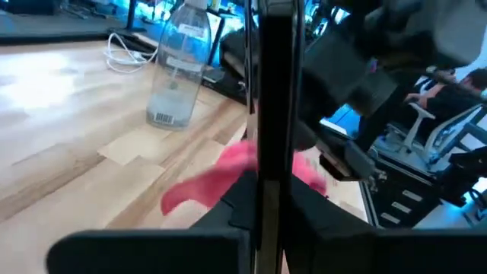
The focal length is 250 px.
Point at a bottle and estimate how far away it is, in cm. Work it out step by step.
Location: (185, 44)
Endpoints: (156, 58), (203, 68)
Size in the image = √((203 − 156)² + (68 − 58)²) = 48 px
Real size ≈ 7.3 cm
Distance = focal length × real size ÷ size in the image = 250 × 7.3 ÷ 48 = 38.0 cm
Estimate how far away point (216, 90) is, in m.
0.66
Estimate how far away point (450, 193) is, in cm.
60.5
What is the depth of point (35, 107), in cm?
35.3
